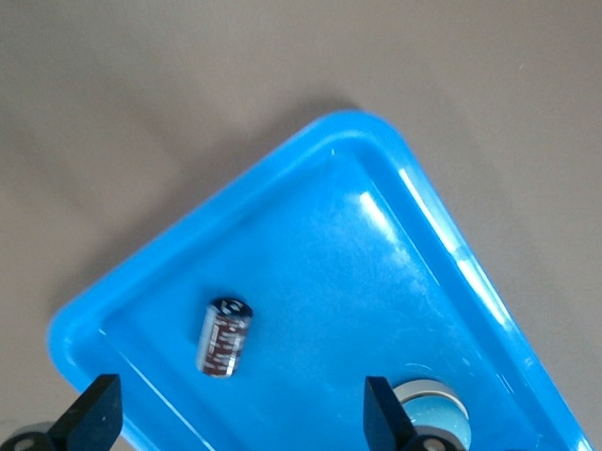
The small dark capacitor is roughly 28 mm across.
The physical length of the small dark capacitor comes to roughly 53 mm.
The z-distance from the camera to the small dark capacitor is 263 mm.
